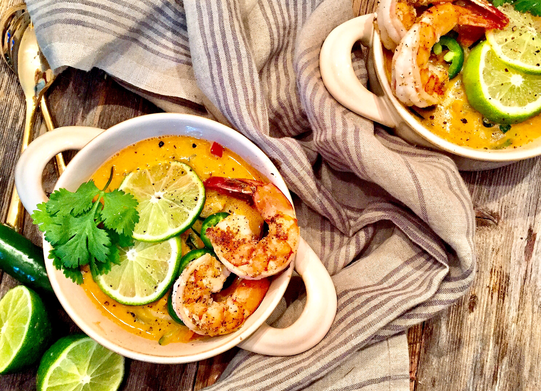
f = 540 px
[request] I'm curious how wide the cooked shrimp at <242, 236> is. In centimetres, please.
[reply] 4.7 cm
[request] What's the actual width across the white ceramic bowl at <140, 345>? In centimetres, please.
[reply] 14.2 cm
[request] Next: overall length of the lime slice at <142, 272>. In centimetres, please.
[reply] 5.0 cm
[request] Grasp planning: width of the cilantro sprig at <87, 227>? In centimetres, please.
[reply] 5.6 cm
